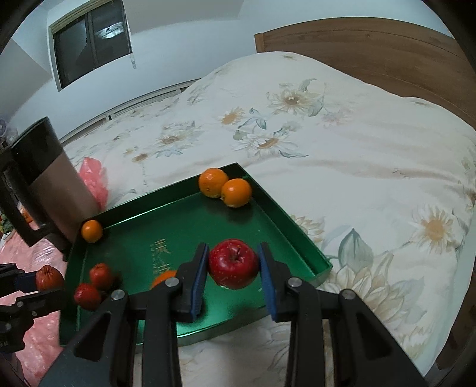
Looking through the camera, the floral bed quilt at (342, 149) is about 297 millimetres away.
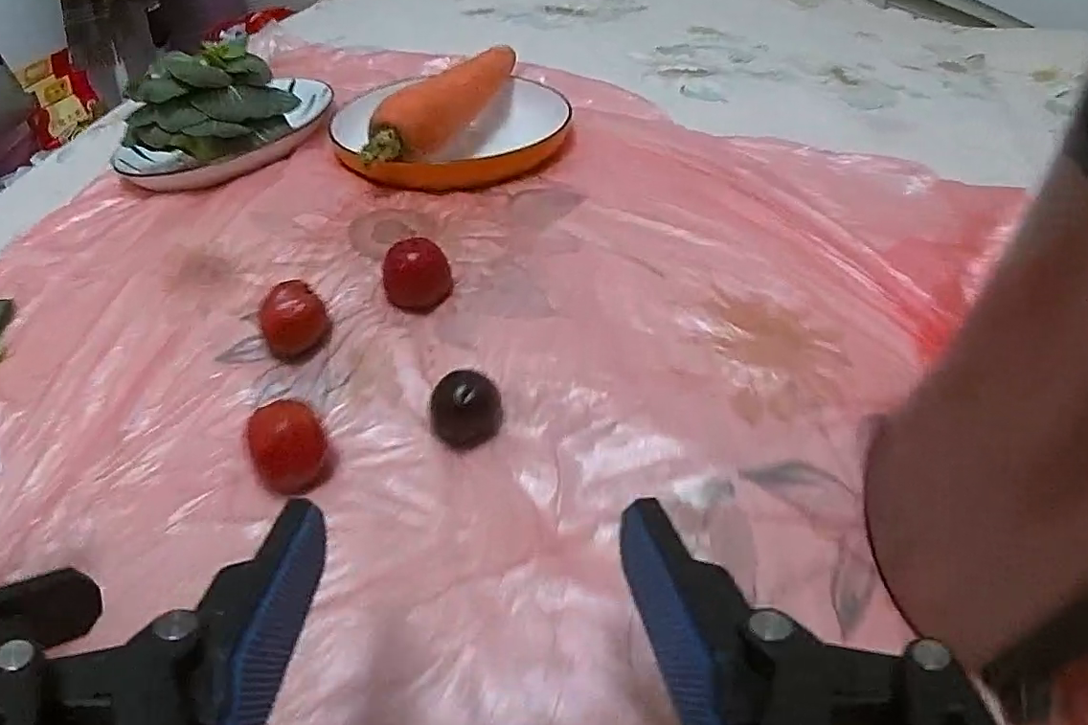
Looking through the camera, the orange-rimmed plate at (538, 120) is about 392 millimetres away.
